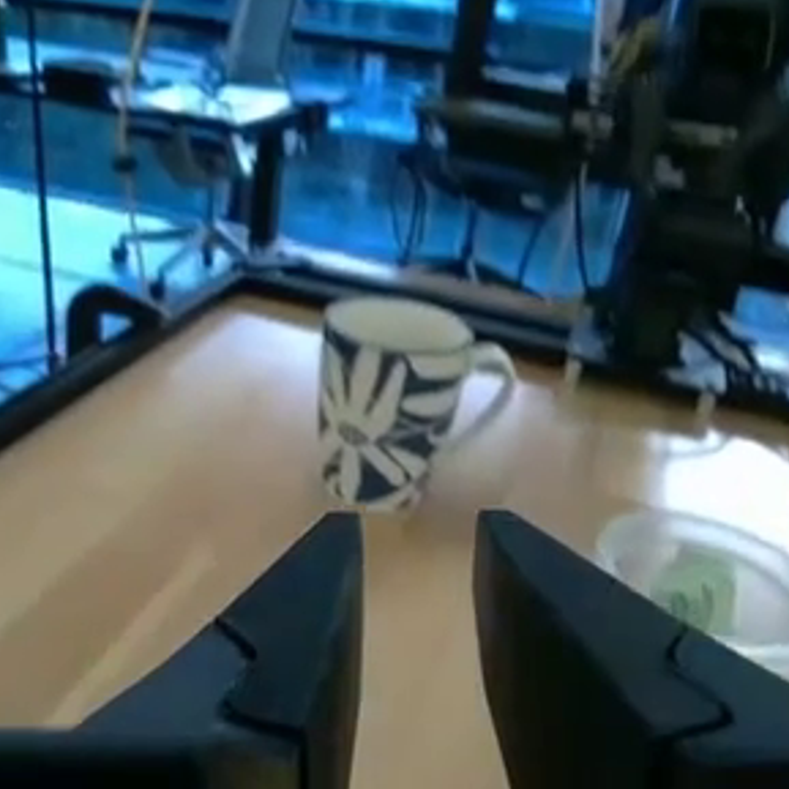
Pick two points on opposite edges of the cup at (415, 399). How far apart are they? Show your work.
Physical size: about 12.1 cm
Edges: (408, 506), (423, 304)
Apparent size = sqrt((423 - 408)^2 + (506 - 304)^2) = 203 px
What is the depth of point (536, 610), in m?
0.077
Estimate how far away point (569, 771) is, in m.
0.072
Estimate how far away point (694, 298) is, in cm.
70.5
